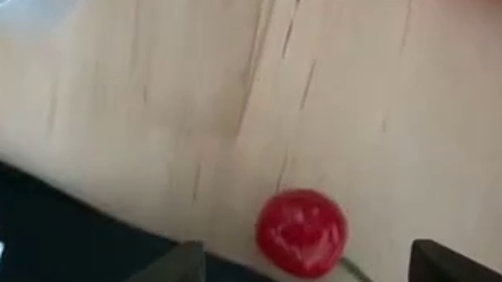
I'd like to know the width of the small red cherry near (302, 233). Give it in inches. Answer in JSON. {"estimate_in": 0.9}
